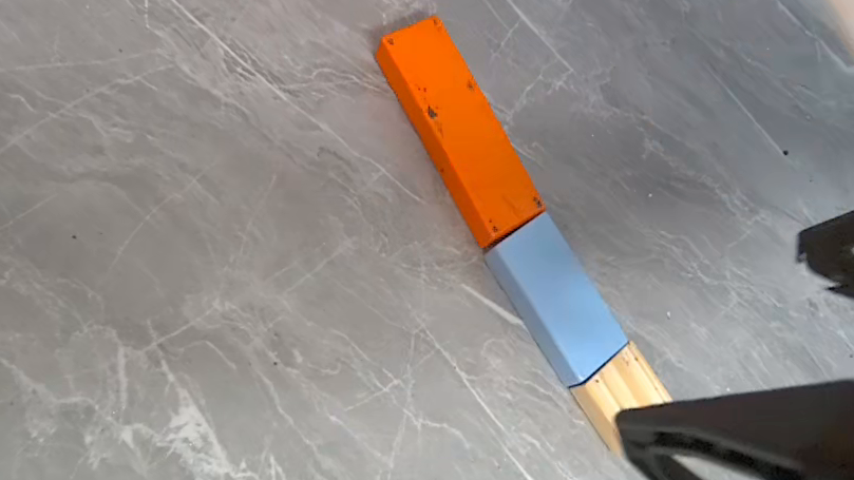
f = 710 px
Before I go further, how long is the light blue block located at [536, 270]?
6.1 centimeters

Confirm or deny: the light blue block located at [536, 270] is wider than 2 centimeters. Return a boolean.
true

